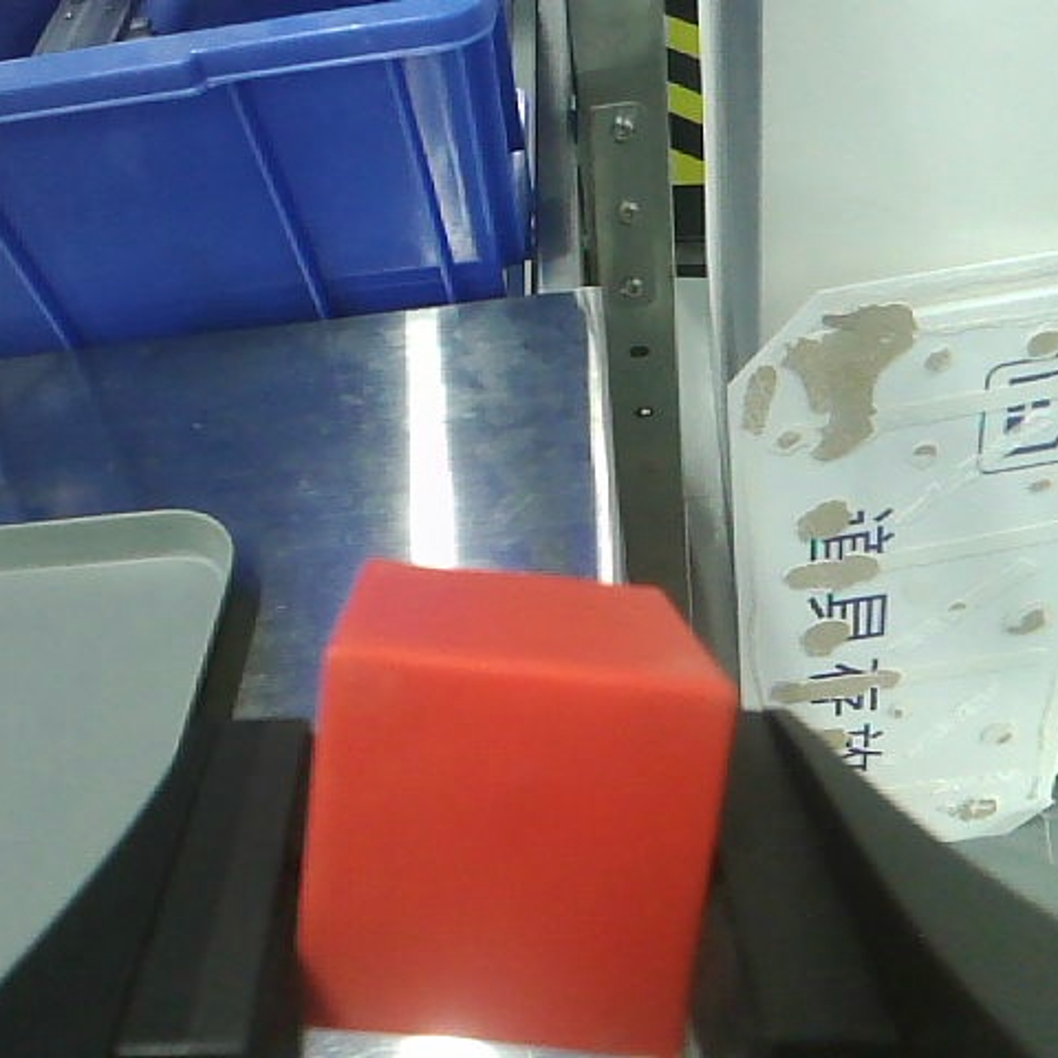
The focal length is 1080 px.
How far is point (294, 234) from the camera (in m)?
0.515
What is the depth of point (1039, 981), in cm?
7.0
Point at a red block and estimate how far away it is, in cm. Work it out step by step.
Location: (525, 728)
Endpoints: (311, 790), (715, 827)
Apparent size = √((715 - 311)² + (827 - 790)²) = 406 px
Physical size ≈ 3.4 cm
Distance = focal length × physical size / apparent size = 1080 × 3.4 / 406 = 9.0 cm
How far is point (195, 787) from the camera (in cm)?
10.0
